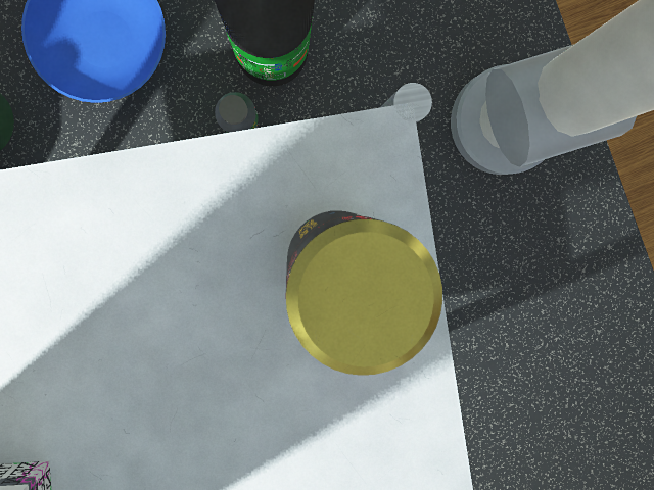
> How far are the can at (x=361, y=292) and the bowl at (x=94, y=45) from each other?
A) 66 centimetres
B) 40 centimetres
A
> What distance separates the can at (x=361, y=292) from the camera?
A) 43 centimetres
B) 21 centimetres
B
> how far away is the surface at (x=55, y=13) from the camera in this shot
A) 73 centimetres
B) 151 centimetres
A
> Where along the depth axis is the bottle at (x=236, y=112), counting from the camera?
A) 43 centimetres
B) 67 centimetres
C) 104 centimetres
B
> How much farther from the camera is the bowl at (x=94, y=45) than the surface at (x=272, y=289)?
A) 132 centimetres
B) 73 centimetres
C) 22 centimetres
D) 40 centimetres
D
> what is distance between the surface at (x=198, y=299) and the bottle at (x=236, y=112)
A) 37 centimetres
B) 19 centimetres
A
> Pick the nearer of the surface at (x=457, y=130) and the surface at (x=198, y=299).
A) the surface at (x=198, y=299)
B) the surface at (x=457, y=130)
A
> How far away does the surface at (x=85, y=178) sit from the point where this was shot?
A) 19 centimetres
B) 57 centimetres
C) 11 centimetres
D) 33 centimetres
D
